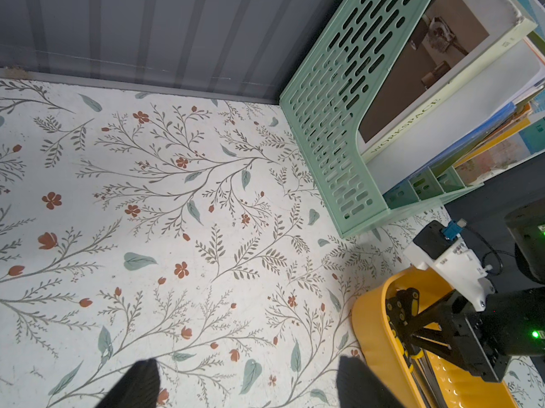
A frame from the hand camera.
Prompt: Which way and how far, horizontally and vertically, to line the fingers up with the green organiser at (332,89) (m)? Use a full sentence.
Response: Getting the TCP in line with the green organiser takes 0.124 m to the right and 0.058 m up.

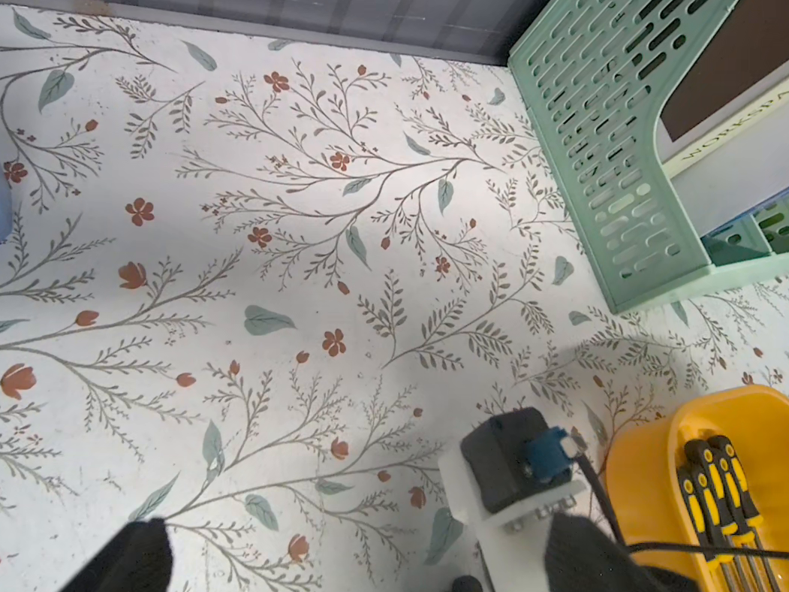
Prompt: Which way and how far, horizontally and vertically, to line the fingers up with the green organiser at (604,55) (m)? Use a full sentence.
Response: Getting the TCP in line with the green organiser takes 0.201 m to the right and 0.041 m up.

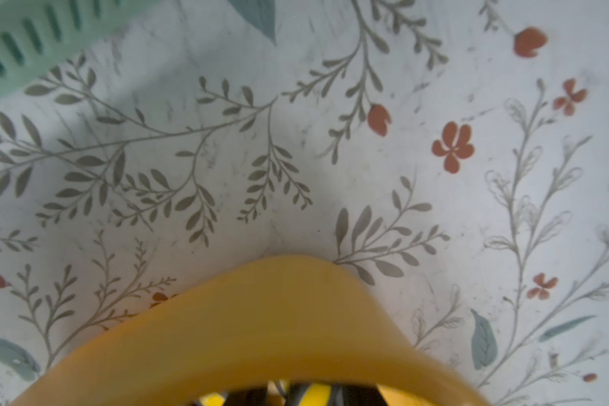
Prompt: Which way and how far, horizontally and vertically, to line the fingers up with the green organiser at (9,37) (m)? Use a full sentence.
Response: Getting the TCP in line with the green organiser takes 0.093 m to the left and 0.101 m up.

